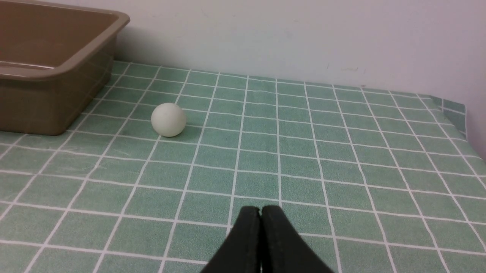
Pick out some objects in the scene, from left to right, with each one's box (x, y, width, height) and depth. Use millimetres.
- brown plastic bin: [0, 0, 129, 135], 518 mm
- white ball: [151, 103, 35, 34], 397 mm

